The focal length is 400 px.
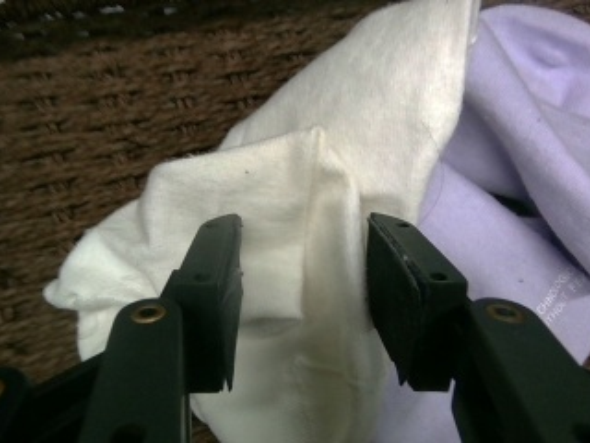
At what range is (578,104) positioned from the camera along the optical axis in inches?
6.62

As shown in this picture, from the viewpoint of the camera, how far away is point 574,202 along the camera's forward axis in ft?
0.41

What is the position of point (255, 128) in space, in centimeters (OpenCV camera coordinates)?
(-1.4, -3.2, 13.8)

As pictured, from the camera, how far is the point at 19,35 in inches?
5.98

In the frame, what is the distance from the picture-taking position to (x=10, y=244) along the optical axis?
0.14 meters

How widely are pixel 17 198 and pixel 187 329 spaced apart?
0.365 ft

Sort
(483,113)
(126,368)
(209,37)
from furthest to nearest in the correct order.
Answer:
(209,37) → (483,113) → (126,368)

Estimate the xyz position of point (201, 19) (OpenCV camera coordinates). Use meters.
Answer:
(-0.039, -0.085, 0.164)

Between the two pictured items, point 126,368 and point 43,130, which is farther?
point 43,130

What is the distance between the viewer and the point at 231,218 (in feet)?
0.32

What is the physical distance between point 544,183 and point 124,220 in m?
0.13

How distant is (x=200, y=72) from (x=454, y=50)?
9.8cm

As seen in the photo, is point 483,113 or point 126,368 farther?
point 483,113

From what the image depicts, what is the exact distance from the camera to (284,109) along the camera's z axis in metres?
0.13

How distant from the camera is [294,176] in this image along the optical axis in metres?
0.10

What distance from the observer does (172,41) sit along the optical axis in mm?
160

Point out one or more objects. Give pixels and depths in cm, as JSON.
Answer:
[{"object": "lilac cloth", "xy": [539, 185], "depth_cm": 13.0}]

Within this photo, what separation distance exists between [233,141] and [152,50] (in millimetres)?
57
